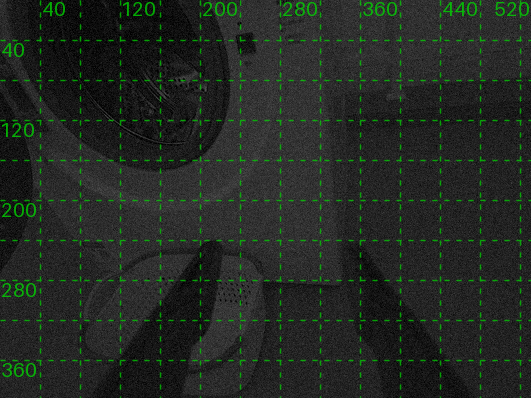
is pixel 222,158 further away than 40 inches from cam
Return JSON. {"value": false}
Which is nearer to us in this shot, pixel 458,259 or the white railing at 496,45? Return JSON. {"value": "pixel 458,259"}
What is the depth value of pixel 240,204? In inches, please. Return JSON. {"value_in": 19.6}
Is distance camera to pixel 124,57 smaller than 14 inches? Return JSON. {"value": false}
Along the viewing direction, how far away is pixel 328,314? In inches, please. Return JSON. {"value_in": 21.2}
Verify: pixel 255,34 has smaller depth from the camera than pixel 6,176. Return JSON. {"value": true}
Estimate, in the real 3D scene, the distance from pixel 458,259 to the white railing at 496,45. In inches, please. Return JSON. {"value_in": 30.3}
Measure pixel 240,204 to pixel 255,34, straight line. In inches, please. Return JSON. {"value_in": 9.7}
